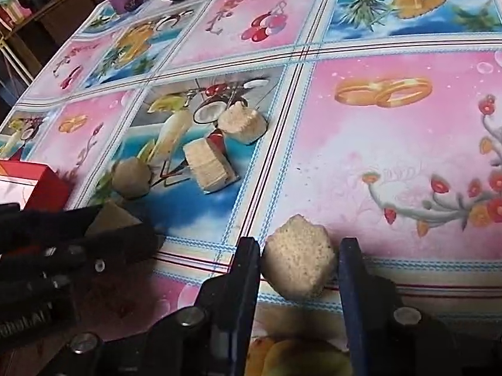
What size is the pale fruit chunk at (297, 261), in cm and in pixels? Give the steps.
Physical span ≈ 2.6 cm
Endpoints: (272, 287), (327, 232)
Span in pixels = √((327 - 272)² + (287 - 232)²) = 78 px
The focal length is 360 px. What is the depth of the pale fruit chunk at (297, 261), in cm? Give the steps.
Distance from the camera = focal length × physical span / span in pixels = 360 × 2.6 / 78 = 12.0 cm
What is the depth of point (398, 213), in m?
0.14
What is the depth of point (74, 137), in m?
0.28
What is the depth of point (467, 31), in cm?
20.3
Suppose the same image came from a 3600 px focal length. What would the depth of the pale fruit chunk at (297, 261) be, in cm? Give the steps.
Distance from the camera = focal length × physical span / span in pixels = 3600 × 2.6 / 78 = 120.0 cm
